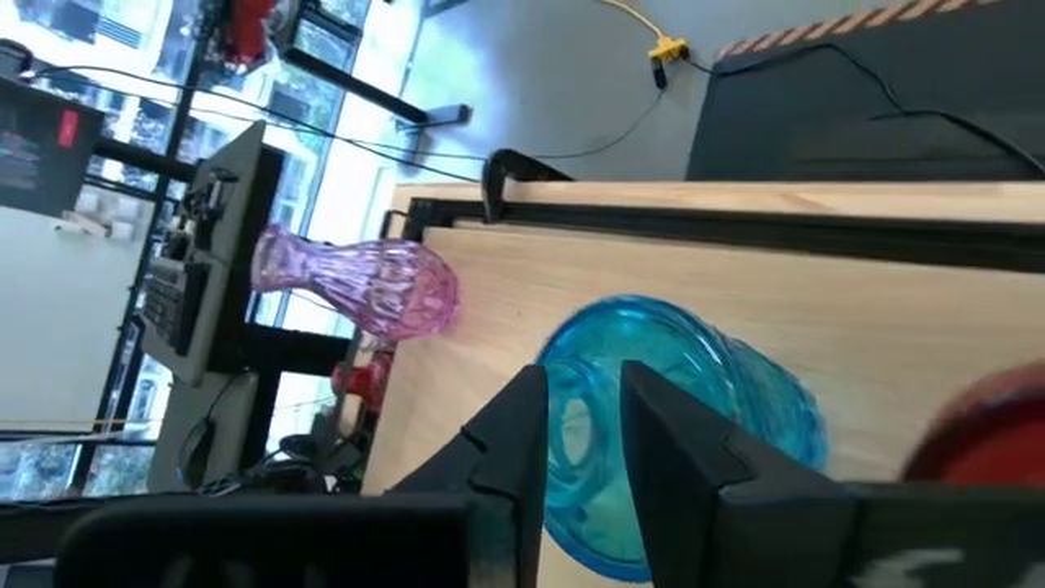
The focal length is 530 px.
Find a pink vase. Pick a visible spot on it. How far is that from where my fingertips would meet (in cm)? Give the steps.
Where the fingertips would meet: pixel (584, 384), depth ≈ 10.9 cm
Pink vase: pixel (382, 280), depth ≈ 29.4 cm
Ahead = object depth - fingertip depth = 29.4 - 10.9 = 18.5 cm
Right of the fingertips ≈ -9.4 cm
Down from the fingertips ≈ -2.6 cm
Distance = √(ahead² + right² + down²) = √(18.5² + (-9.4)² + (-2.6)²) = 20.9 cm
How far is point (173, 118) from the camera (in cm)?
262.0
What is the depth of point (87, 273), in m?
2.48
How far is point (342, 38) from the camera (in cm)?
297.2
